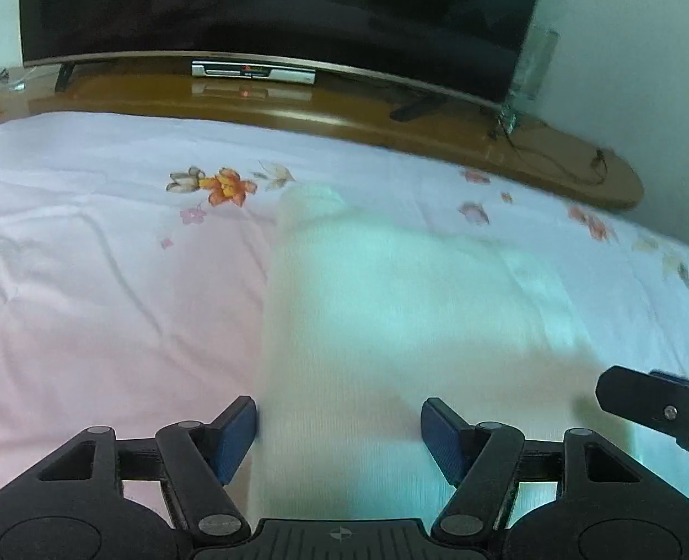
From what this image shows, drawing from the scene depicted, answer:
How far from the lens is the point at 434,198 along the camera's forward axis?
366 mm

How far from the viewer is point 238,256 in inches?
10.15

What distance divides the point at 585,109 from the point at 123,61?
123.0cm

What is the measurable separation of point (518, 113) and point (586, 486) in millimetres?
1114

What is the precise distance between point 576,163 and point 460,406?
878 mm

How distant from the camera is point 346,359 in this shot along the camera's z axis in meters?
0.167

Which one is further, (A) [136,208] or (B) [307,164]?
(B) [307,164]

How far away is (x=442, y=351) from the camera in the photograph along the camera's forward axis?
18.4 centimetres

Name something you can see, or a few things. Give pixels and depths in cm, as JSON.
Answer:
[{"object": "pink sheet", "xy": [66, 312], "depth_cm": 19.6}, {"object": "folded white garment", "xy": [413, 323], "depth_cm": 19.1}]

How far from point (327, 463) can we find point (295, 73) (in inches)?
32.82

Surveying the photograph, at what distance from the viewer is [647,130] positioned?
94.4 centimetres

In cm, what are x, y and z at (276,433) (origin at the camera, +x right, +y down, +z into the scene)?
(-2.5, 5.5, 14.0)

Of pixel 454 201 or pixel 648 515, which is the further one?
pixel 454 201

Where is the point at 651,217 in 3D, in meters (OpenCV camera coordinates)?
(1.043, -0.234, 1.111)

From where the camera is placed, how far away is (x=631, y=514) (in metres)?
0.051

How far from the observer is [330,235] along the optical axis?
0.217 metres

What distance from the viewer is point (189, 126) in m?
0.389

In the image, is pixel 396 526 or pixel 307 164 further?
pixel 307 164
